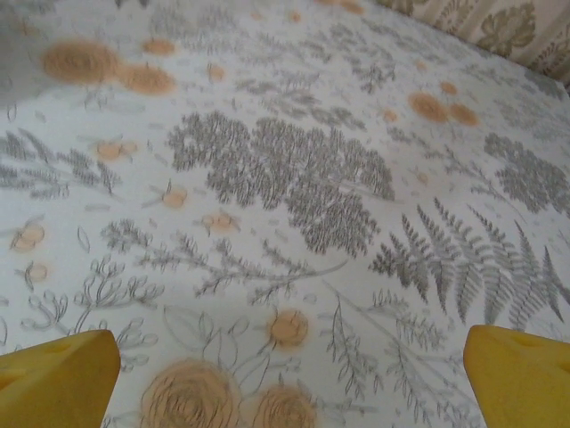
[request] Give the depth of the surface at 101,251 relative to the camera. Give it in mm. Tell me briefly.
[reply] Somewhere near 166 mm.
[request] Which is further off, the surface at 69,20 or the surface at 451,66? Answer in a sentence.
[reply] The surface at 451,66 is more distant.
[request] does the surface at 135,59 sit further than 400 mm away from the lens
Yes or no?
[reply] no
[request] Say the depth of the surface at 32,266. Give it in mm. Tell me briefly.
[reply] 153 mm.
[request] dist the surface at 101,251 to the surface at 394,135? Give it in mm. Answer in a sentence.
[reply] It comes to 226 mm.
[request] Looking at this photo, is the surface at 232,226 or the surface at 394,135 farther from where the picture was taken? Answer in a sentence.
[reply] It would be the surface at 394,135.
